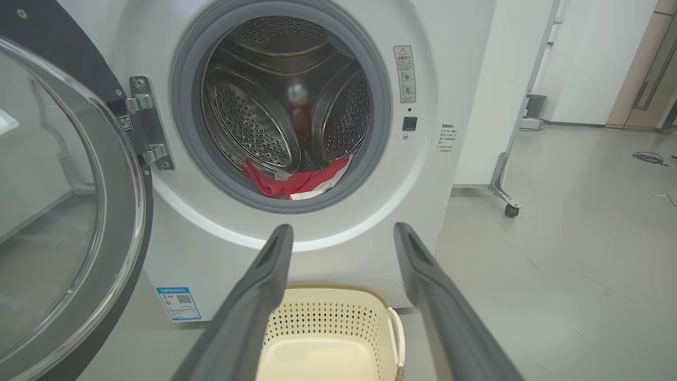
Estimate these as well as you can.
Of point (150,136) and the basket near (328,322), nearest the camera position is point (150,136).
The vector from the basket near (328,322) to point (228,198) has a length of 328 mm.
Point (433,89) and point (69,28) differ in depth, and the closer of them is point (69,28).
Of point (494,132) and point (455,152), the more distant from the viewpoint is point (494,132).
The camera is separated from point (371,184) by 485 mm.
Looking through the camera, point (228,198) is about 473 mm away.
